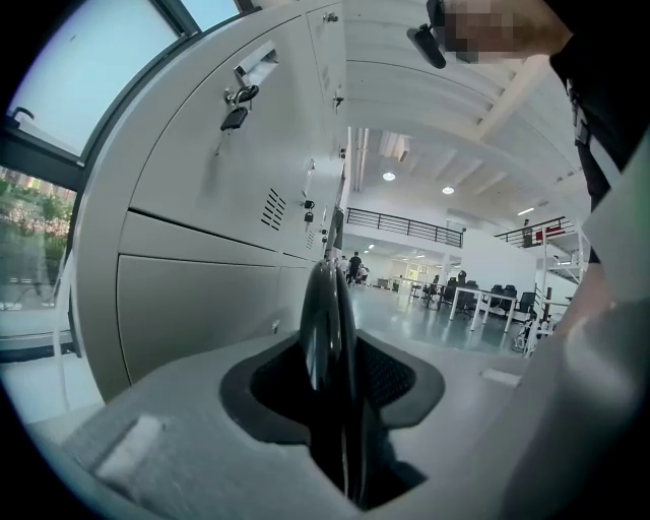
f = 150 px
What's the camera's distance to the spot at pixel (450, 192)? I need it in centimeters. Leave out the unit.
539.7

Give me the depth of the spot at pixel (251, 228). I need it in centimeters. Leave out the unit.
20.5

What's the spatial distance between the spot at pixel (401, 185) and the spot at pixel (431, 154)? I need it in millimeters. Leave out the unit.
1834

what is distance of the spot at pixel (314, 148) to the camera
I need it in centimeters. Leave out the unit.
36.9

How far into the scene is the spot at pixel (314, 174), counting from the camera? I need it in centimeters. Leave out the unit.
42.1

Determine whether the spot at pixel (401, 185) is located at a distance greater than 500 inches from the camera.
no

